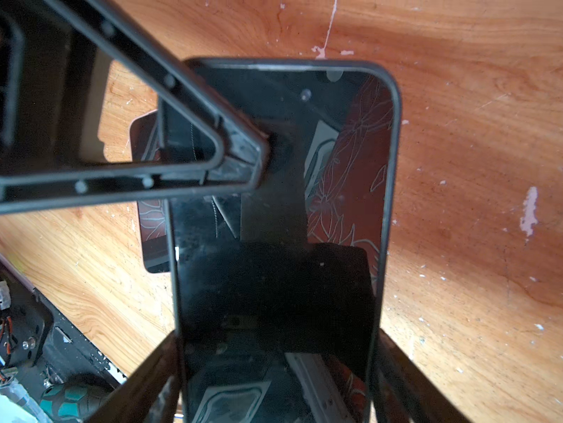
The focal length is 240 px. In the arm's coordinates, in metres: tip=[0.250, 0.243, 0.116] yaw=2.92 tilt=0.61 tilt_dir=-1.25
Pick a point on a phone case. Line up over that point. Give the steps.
Phone case: at (274, 275)
Where the gripper would land: (278, 341)
Error right in the picture ≈ 0.003 m
Error up in the picture ≈ 0.027 m
Picture right, in the arm's axes = (cos(yaw), sin(yaw)) = (cos(2.92), sin(2.92)) = (-0.976, 0.220)
Picture up, in the arm's axes = (-sin(yaw), cos(yaw)) = (-0.220, -0.976)
Move = error right · picture right + error up · picture up = 0.003 · (-0.976, 0.220) + 0.027 · (-0.220, -0.976) = (-0.009, -0.026) m
New position = tip + move = (0.250, 0.243) + (-0.009, -0.026) = (0.241, 0.217) m
Length of the move = √((-0.009)² + (-0.026)²) = 0.028 m
Lined up before the move (within 0.02 m)? 0.028 ≥ 0.02, so no
